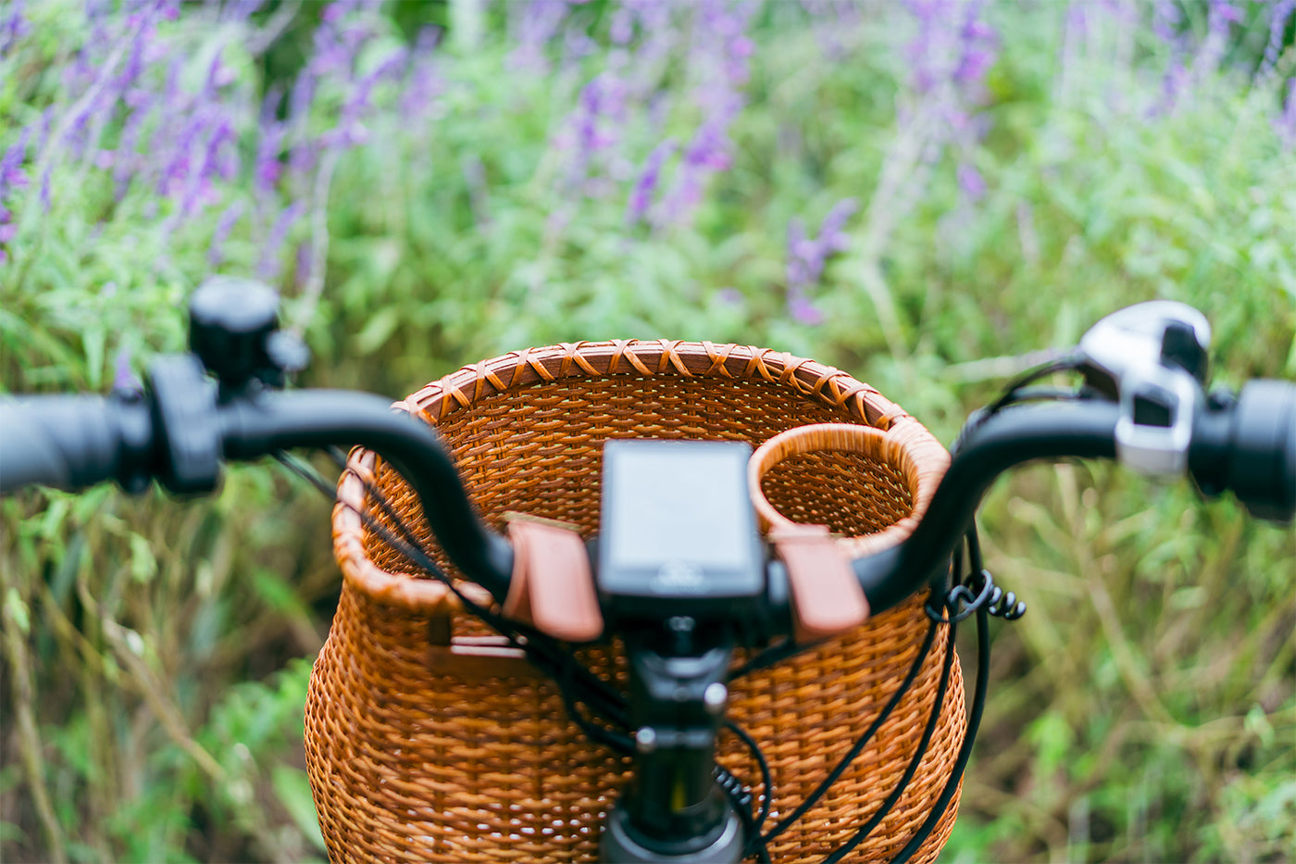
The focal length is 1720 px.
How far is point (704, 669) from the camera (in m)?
0.614
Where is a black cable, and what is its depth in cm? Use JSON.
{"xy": [499, 624], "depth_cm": 64.9}
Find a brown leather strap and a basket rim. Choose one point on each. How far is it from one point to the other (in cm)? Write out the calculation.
Brown leather strap: pixel (553, 582), depth: about 62.5 cm
Basket rim: pixel (632, 365), depth: about 86.2 cm
Offset in the image plane: about 9.2 cm
Depth offset = 86.2 - 62.5 = 23.7 cm
Straight-line distance = sqrt(offset in the image plane^2 + depth offset^2) = sqrt(9.2^2 + 23.7^2) = 25.4 cm
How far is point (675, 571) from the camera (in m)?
0.608
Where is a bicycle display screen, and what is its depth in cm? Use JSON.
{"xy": [677, 527], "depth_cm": 62.4}
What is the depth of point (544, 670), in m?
0.655
